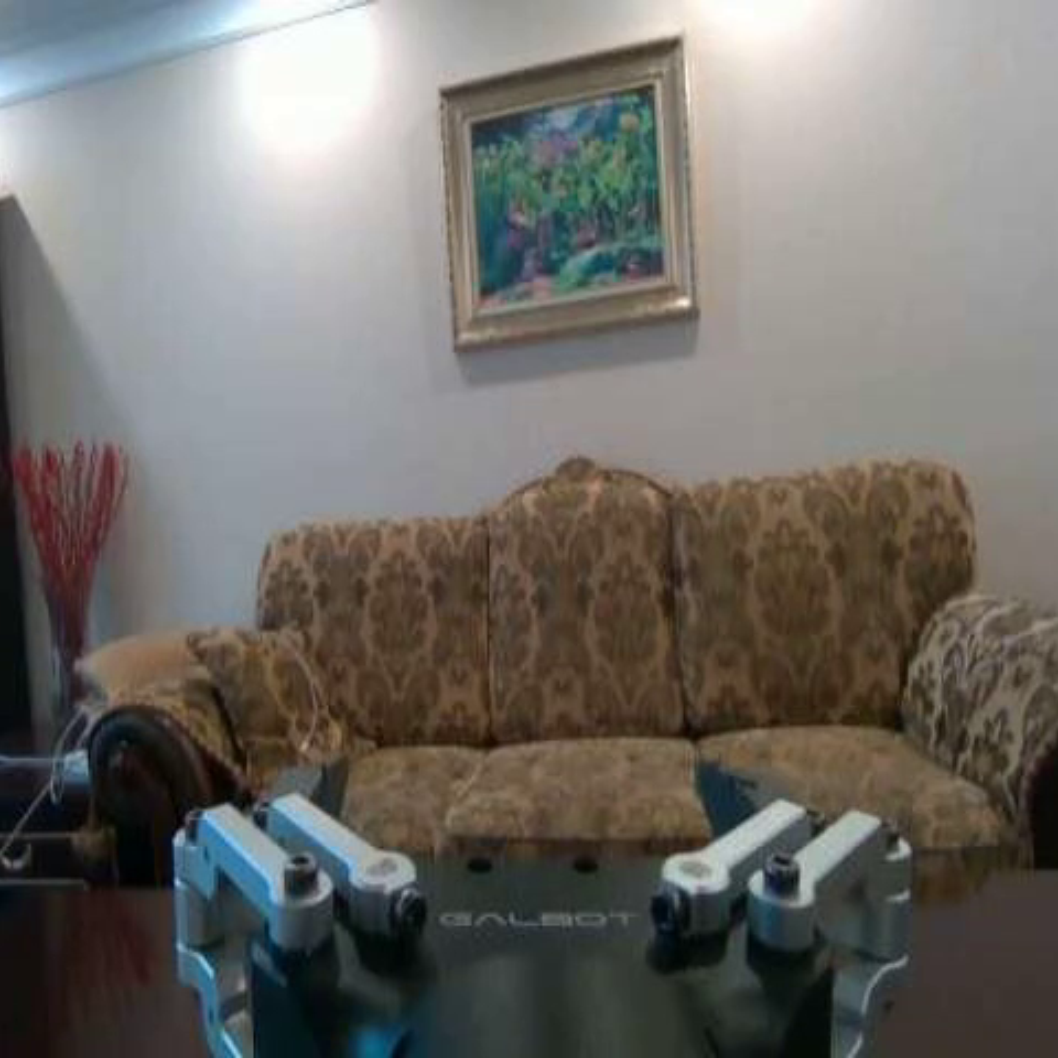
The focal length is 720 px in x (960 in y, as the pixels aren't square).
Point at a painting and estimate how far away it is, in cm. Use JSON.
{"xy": [567, 153], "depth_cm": 229.1}
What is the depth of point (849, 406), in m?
2.148
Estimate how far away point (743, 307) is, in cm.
220.8
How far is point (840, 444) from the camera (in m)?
2.153
